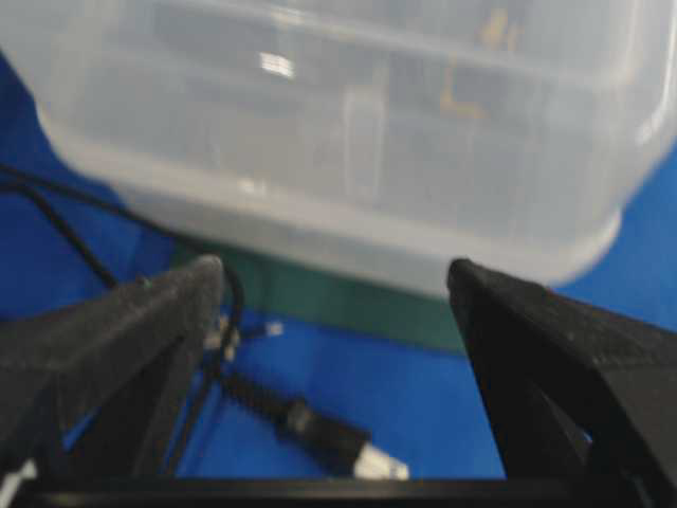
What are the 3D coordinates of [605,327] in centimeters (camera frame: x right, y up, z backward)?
(4.5, -1.3, -10.9)

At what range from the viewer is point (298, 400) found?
0.842ft

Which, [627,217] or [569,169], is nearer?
[569,169]

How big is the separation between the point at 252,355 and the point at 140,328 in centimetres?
16.5

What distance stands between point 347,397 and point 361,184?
0.331ft

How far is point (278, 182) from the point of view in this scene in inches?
8.65

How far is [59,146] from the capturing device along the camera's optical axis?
0.221 metres

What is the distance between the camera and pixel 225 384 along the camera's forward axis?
10.53 inches

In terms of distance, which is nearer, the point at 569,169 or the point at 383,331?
the point at 569,169

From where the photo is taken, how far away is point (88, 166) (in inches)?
8.80

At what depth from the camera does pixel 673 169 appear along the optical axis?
0.299 m

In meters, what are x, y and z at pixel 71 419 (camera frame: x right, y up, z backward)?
(-0.035, -0.023, -0.093)

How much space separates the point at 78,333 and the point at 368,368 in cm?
18.1

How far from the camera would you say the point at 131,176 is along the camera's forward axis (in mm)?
226

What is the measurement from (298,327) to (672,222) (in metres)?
0.168

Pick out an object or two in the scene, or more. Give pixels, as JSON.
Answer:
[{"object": "box wall", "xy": [350, 137]}]

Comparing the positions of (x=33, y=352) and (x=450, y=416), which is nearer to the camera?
(x=33, y=352)

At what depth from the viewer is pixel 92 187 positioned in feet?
0.989
